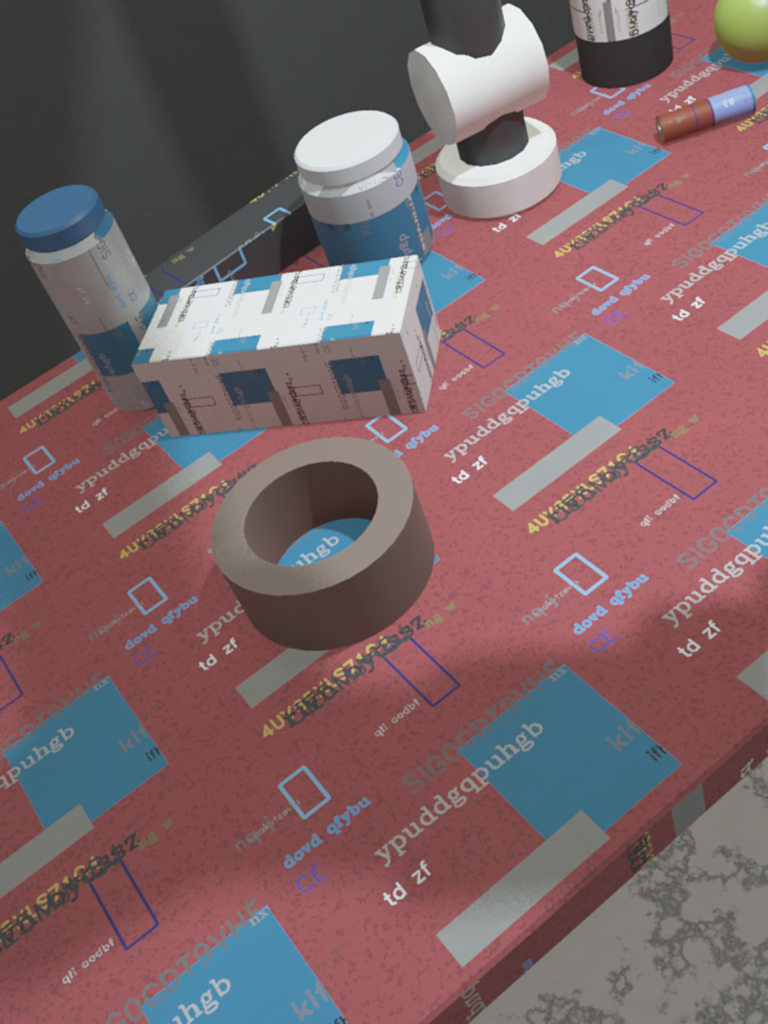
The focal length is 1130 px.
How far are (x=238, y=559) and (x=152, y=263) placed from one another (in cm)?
68.2

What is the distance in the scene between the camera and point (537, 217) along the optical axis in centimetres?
82.7

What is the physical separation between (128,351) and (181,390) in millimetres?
52

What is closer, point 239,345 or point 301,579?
point 301,579

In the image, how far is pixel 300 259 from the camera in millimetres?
876

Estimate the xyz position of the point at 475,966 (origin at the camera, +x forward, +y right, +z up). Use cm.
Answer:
(46.6, 3.8, -18.7)

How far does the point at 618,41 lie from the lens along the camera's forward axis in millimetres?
893

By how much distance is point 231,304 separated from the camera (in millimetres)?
736

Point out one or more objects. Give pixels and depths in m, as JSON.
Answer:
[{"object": "battery", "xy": [706, 114], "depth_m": 0.830}, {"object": "jar", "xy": [92, 284], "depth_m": 0.714}]

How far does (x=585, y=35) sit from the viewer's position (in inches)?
35.62

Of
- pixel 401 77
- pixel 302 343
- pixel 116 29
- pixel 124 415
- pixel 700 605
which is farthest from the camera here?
pixel 401 77

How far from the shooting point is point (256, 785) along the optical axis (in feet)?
1.824

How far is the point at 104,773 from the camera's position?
58.7 cm

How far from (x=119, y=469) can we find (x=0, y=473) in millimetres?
97

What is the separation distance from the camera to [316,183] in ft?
2.538

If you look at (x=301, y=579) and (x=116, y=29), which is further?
(x=116, y=29)

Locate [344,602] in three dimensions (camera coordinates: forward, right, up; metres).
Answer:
(0.577, -0.020, -0.046)

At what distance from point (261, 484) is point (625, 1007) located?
0.872 m
